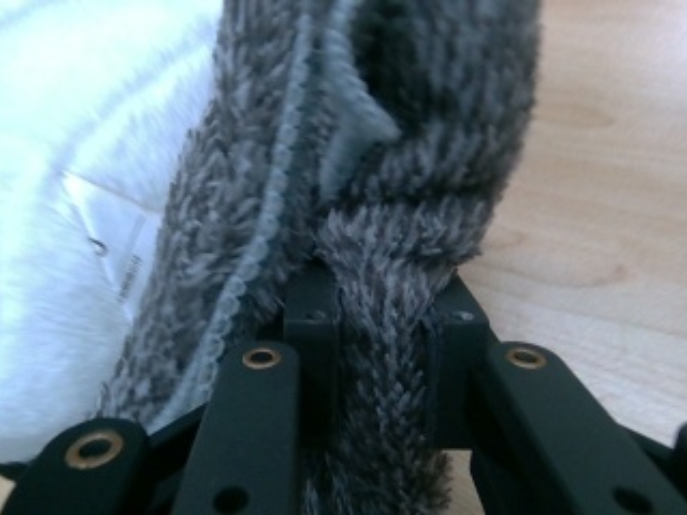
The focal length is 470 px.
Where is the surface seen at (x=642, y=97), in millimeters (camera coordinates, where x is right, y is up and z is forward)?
(114, 61, 180)

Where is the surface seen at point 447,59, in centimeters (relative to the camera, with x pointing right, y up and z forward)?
(1.6, 3.2, 7.5)

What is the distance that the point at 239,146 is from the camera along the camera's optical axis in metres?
0.083

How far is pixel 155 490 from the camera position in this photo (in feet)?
0.194

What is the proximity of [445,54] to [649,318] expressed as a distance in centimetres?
12.2

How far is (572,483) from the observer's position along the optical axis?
4.9 centimetres

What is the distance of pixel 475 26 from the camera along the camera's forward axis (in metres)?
0.073

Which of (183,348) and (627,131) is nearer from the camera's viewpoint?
(183,348)

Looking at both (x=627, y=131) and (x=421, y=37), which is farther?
(x=627, y=131)

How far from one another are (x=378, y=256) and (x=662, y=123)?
5.97 inches

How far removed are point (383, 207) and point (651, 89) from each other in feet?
0.515

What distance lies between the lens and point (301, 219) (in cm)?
8.6

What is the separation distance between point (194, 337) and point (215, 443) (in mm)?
38

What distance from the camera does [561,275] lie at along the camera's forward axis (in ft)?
0.534

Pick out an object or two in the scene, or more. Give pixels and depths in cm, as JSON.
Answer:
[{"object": "white label", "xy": [110, 243], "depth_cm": 9.9}]

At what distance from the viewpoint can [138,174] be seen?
0.105 m

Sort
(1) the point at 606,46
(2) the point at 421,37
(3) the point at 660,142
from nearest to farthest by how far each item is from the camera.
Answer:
1. (2) the point at 421,37
2. (3) the point at 660,142
3. (1) the point at 606,46

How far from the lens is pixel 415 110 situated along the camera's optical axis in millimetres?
79
